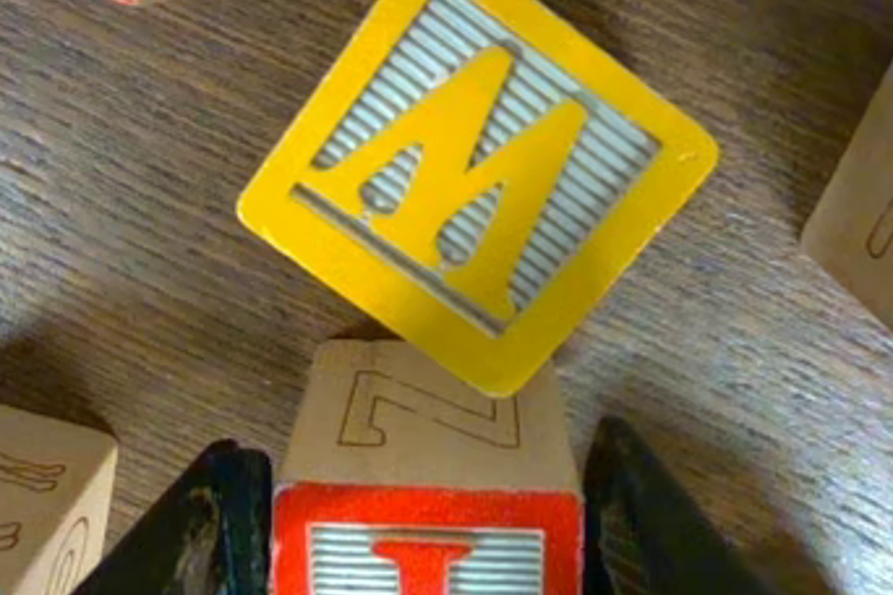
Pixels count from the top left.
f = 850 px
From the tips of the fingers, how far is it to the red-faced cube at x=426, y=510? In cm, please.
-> 1.9 cm
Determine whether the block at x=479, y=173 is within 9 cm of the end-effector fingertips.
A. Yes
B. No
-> A
